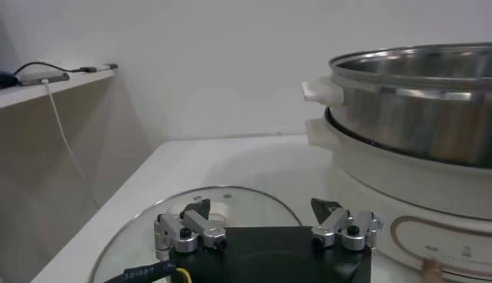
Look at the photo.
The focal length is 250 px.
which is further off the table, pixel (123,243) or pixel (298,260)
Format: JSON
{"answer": "pixel (298,260)"}

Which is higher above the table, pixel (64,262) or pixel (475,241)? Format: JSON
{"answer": "pixel (475,241)"}

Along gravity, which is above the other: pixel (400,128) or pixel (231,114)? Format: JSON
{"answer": "pixel (400,128)"}

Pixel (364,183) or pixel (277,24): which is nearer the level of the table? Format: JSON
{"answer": "pixel (364,183)"}

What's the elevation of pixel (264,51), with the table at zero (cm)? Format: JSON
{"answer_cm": 21.7}

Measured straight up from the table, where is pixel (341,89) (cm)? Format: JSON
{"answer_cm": 19.8}

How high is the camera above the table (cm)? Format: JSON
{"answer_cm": 27.2}

